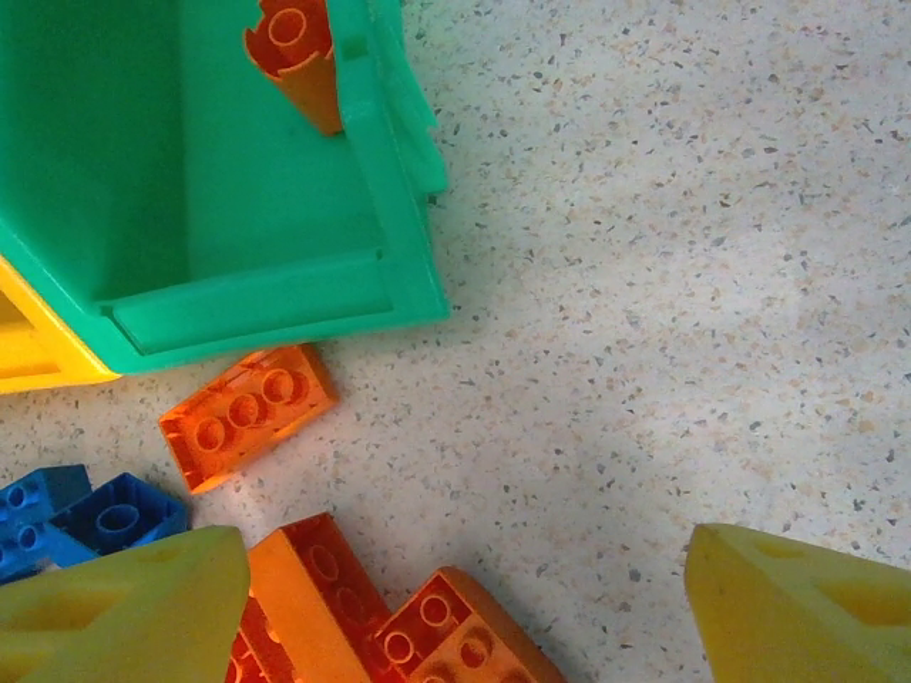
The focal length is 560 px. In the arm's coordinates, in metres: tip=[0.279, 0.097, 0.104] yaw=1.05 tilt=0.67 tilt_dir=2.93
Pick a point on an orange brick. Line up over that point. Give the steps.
Orange brick: pixel (450, 633)
Where the gripper would land: (533, 498)
Offset right in the picture: about -0.025 m
Offset up in the picture: about -0.039 m
Picture right, in the arm's axes = (cos(yaw), sin(yaw)) = (cos(1.05), sin(1.05)) = (0.498, 0.867)
Picture up, in the arm's axes = (-sin(yaw), cos(yaw)) = (-0.867, 0.498)
Move = offset right * picture right + offset up * picture up = -0.025 * (0.498, 0.867) + (-0.039) * (-0.867, 0.498) = (0.021, -0.041) m
Goal = tip + move = (0.279, 0.097) + (0.021, -0.041) = (0.300, 0.056) m
Distance to move = sqrt(0.021^2 + (-0.041)^2) = 0.046 m
Lined up before the move (within 0.02 m)? 0.046 >= 0.02, so no
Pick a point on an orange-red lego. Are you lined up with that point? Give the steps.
Orange-red lego: pixel (276, 390)
Where the gripper would land: (533, 498)
Offset right in the picture: about -0.090 m
Offset up in the picture: about 0.037 m
Picture right, in the arm's axes = (cos(yaw), sin(yaw)) = (cos(1.05), sin(1.05)) = (0.498, 0.867)
Picture up, in the arm's axes = (-sin(yaw), cos(yaw)) = (-0.867, 0.498)
Move = offset right * picture right + offset up * picture up = -0.090 * (0.498, 0.867) + 0.037 * (-0.867, 0.498) = (-0.077, -0.060) m
Goal = tip + move = (0.279, 0.097) + (-0.077, -0.060) = (0.202, 0.037) m
Distance to move = sqrt((-0.077)^2 + (-0.060)^2) = 0.098 m
Lined up (within 0.02 m)? 0.098 >= 0.02, so no
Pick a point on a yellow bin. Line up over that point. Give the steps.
Yellow bin: pixel (43, 356)
Where the gripper would land: (533, 498)
Offset right in the picture: about -0.161 m
Offset up in the picture: about 0.048 m
Picture right, in the arm's axes = (cos(yaw), sin(yaw)) = (cos(1.05), sin(1.05)) = (0.498, 0.867)
Picture up, in the arm's axes = (-sin(yaw), cos(yaw)) = (-0.867, 0.498)
Move = offset right * picture right + offset up * picture up = -0.161 * (0.498, 0.867) + 0.048 * (-0.867, 0.498) = (-0.122, -0.116) m
Goal = tip + move = (0.279, 0.097) + (-0.122, -0.116) = (0.157, -0.019) m
Distance to move = sqrt((-0.122)^2 + (-0.116)^2) = 0.168 m
Lined up before the move (within 0.02 m)? 0.168 >= 0.02, so no
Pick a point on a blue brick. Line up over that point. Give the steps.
Blue brick: pixel (128, 512)
Where the gripper would land: (533, 498)
Offset right in the picture: about -0.143 m
Offset up in the picture: about -0.006 m
Picture right, in the arm's axes = (cos(yaw), sin(yaw)) = (cos(1.05), sin(1.05)) = (0.498, 0.867)
Picture up, in the arm's axes = (-sin(yaw), cos(yaw)) = (-0.867, 0.498)
Move = offset right * picture right + offset up * picture up = -0.143 * (0.498, 0.867) + (-0.006) * (-0.867, 0.498) = (-0.066, -0.127) m
Goal = tip + move = (0.279, 0.097) + (-0.066, -0.127) = (0.213, -0.030) m
Distance to move = sqrt((-0.066)^2 + (-0.127)^2) = 0.143 m
Lined up before the move (within 0.02 m)? 0.143 >= 0.02, so no
